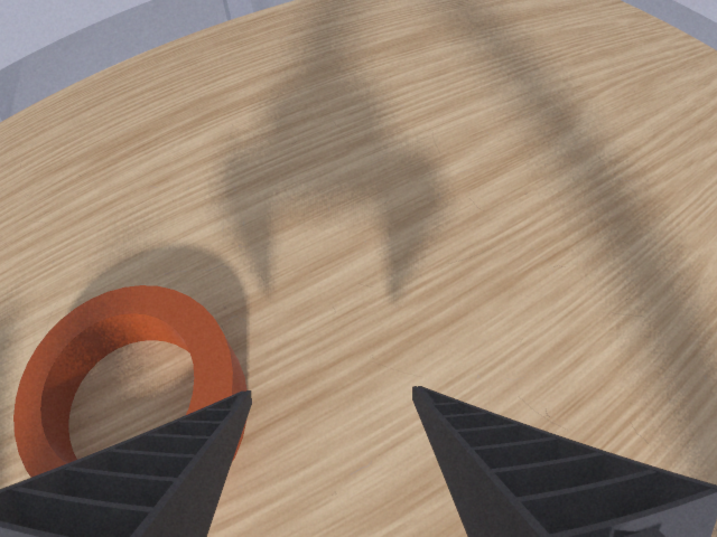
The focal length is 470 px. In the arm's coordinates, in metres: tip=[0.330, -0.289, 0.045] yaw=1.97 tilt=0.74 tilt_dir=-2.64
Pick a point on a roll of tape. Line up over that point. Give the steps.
Roll of tape: pixel (100, 339)
Going straight down, the gripper lands at: (340, 430)
Offset right in the image ~ -0.114 m
Offset up in the image ~ 0.043 m
Image right, in the arm's axes = (cos(yaw), sin(yaw)) = (cos(1.97), sin(1.97)) = (-0.389, 0.921)
Image up, in the arm's axes = (-sin(yaw), cos(yaw)) = (-0.921, -0.389)
Move = offset right * image right + offset up * image up = -0.114 * (-0.389, 0.921) + 0.043 * (-0.921, -0.389) = (0.005, -0.122) m
Goal = tip + move = (0.330, -0.289) + (0.005, -0.122) = (0.335, -0.411) m
Length of the move = sqrt(0.005**2 + (-0.122)**2) = 0.122 m
Lined up before moving (within 0.02 m)? 0.122 >= 0.02, so no
